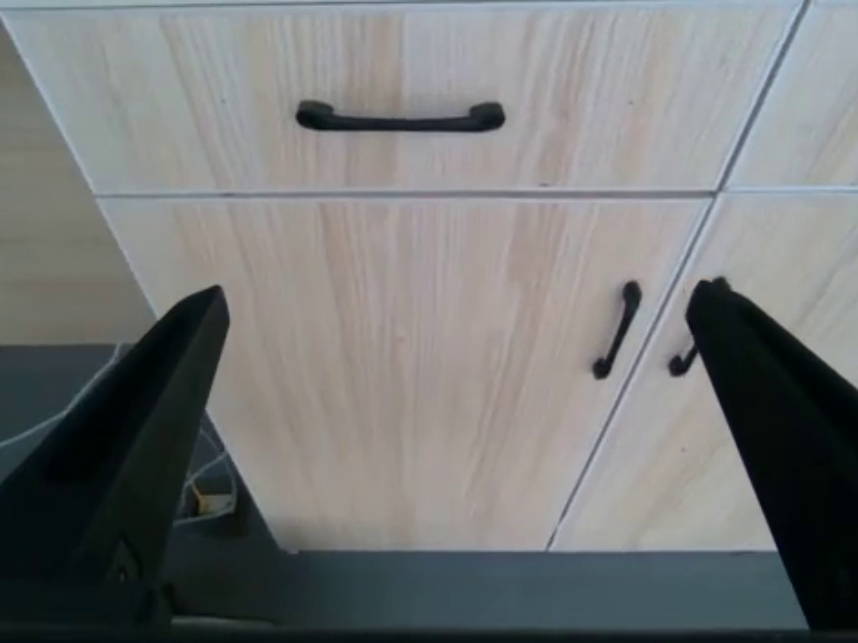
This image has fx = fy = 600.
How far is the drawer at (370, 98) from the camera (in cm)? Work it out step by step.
Physical size ~ 38.2 cm
Edge pixels: (50, 102), (755, 95)
Size in the image = sqrt((755 - 50)**2 + (102 - 95)**2) = 705 px
Distance from the camera = focal length * physical size / size in the image = 600 * 38.2 / 705 = 32.5 cm
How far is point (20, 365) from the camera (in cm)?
134.7
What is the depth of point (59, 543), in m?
0.066
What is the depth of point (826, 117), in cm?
34.2
